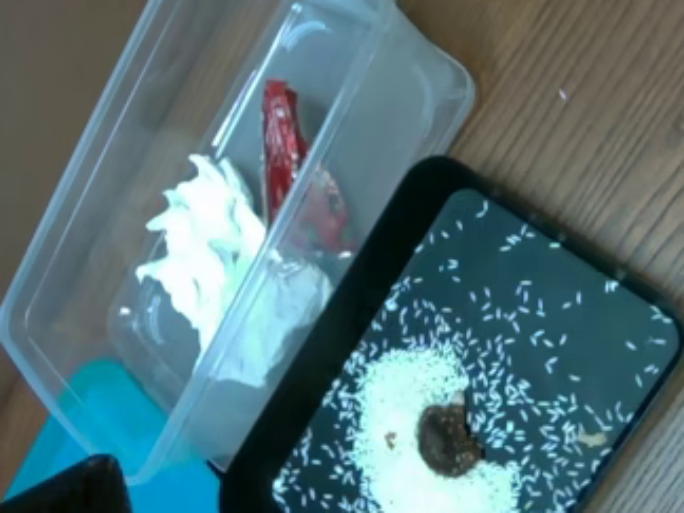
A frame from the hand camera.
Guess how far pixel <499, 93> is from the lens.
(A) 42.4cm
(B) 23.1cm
A
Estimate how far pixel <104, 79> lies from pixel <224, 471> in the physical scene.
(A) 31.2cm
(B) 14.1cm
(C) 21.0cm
A
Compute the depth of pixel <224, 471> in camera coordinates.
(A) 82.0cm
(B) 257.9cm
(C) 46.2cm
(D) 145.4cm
C
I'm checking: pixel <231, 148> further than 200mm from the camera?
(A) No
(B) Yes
B
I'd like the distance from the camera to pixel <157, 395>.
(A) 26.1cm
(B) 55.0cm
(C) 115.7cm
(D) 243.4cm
B
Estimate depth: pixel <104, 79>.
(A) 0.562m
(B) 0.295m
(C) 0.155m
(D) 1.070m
A
